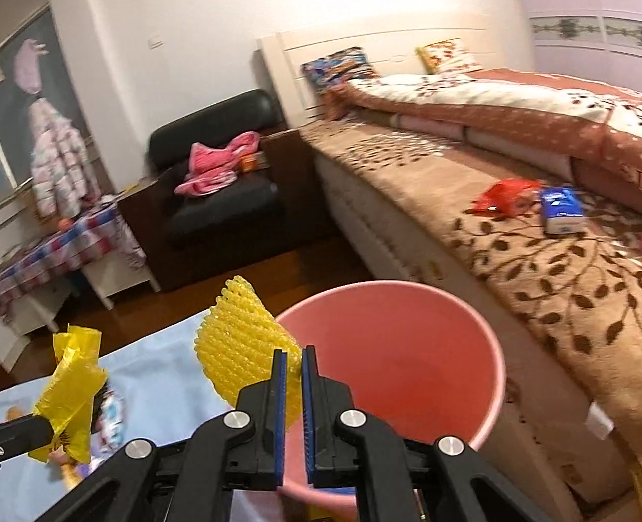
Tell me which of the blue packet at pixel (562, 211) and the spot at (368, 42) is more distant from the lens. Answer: My answer is the spot at (368, 42).
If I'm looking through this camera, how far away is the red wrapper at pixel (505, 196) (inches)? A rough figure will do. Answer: The camera is 15 inches from the red wrapper at pixel (505, 196).
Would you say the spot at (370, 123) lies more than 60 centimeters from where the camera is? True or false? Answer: True.
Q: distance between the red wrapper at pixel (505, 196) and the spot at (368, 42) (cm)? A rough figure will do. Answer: approx 178 centimeters
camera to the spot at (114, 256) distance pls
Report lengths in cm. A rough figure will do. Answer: Estimated at 141 centimeters.
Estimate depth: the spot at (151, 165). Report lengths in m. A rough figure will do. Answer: Looks like 1.77 meters.
